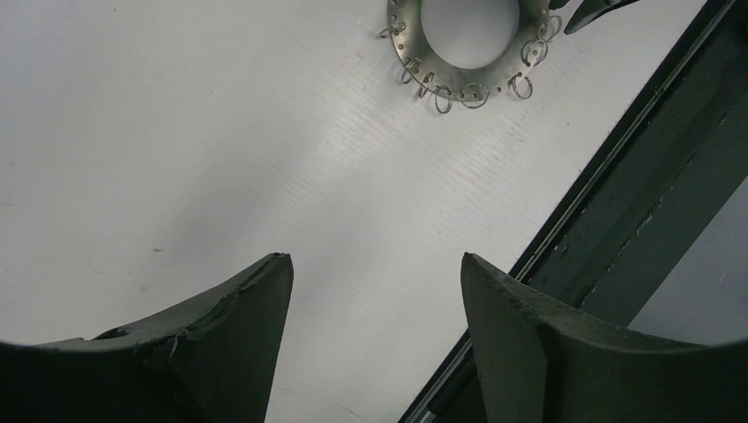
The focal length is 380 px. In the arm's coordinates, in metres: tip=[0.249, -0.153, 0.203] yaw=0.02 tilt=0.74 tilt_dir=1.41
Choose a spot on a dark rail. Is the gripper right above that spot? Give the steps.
Dark rail: pixel (636, 202)
Where the gripper would land: (344, 204)
Error right in the image ≈ 0.289 m
Error up in the image ≈ -0.004 m
Image right, in the arm's axes = (cos(yaw), sin(yaw)) = (cos(0.02), sin(0.02)) = (1.000, 0.020)
Image up, in the arm's axes = (-sin(yaw), cos(yaw)) = (-0.020, 1.000)
Move = error right × image right + error up × image up = 0.289 × (1.000, 0.020) + (-0.004) × (-0.020, 1.000) = (0.289, 0.002) m
Target = tip + move = (0.249, -0.153) + (0.289, 0.002) = (0.538, -0.151) m
Distance to move = √(0.289² + 0.002²) = 0.289 m
Lined up (within 0.02 m)? 0.289 ≥ 0.02, so no
